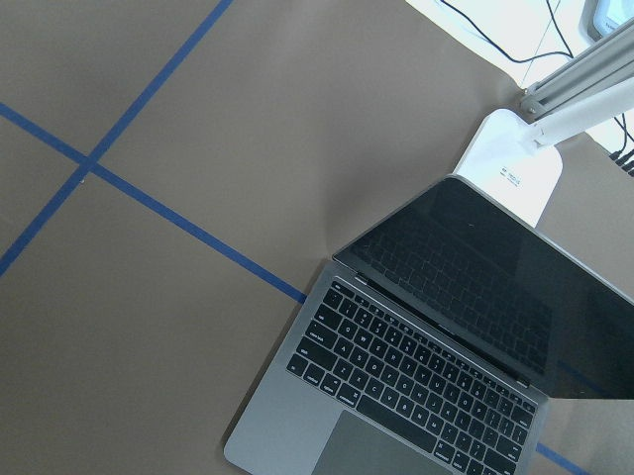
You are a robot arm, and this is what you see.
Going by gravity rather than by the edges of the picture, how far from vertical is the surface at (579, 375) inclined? 5 deg
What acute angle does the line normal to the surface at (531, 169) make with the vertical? 5 deg
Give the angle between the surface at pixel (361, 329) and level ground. 2 deg
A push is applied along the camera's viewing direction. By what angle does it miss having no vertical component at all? 69 deg
